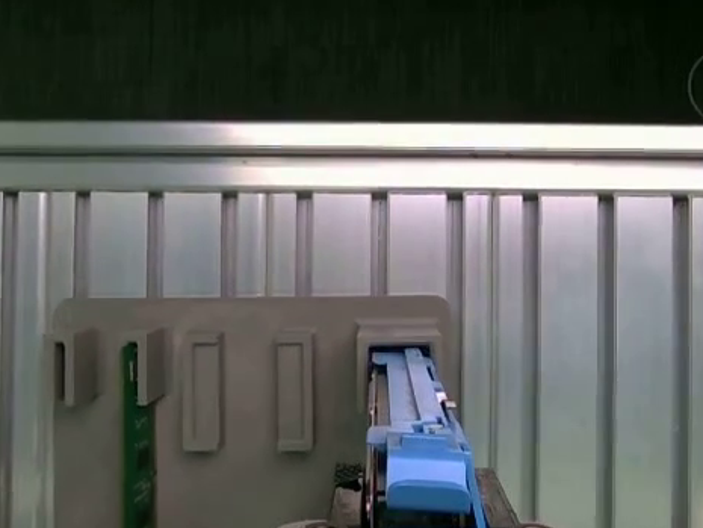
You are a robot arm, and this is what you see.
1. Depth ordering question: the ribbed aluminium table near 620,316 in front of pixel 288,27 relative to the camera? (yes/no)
yes
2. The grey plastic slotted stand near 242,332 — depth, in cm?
That's 31.1 cm.
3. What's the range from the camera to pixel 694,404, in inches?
Roughly 12.2 in.
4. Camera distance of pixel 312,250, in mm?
Roughly 318 mm from the viewpoint.
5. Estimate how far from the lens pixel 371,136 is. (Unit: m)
Close to 0.312 m.
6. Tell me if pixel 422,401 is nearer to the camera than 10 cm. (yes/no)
no
